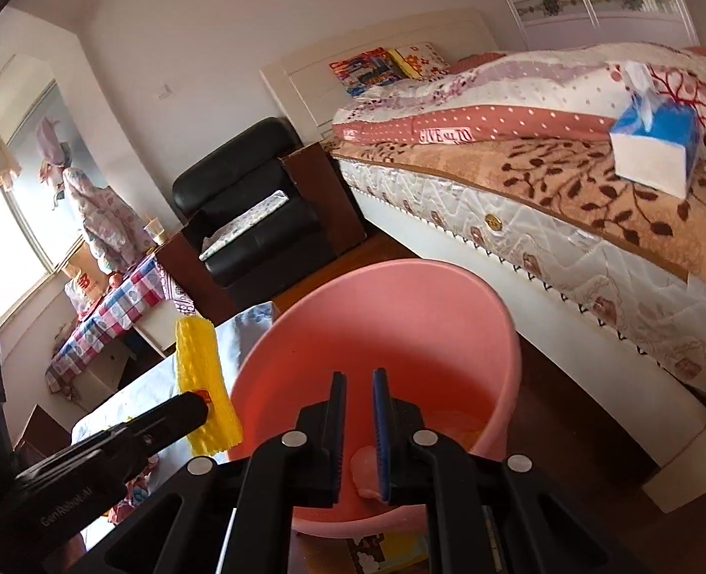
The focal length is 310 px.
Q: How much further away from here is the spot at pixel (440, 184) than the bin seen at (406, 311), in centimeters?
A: about 33.6 cm
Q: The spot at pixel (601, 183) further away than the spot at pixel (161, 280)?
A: no
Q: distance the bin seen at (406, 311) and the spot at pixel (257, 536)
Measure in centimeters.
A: about 25.2 cm
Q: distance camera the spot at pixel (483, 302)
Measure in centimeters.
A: about 19.5 cm
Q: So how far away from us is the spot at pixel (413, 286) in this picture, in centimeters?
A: about 26.6 cm
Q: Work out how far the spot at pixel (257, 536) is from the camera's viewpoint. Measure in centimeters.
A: about 4.3 cm
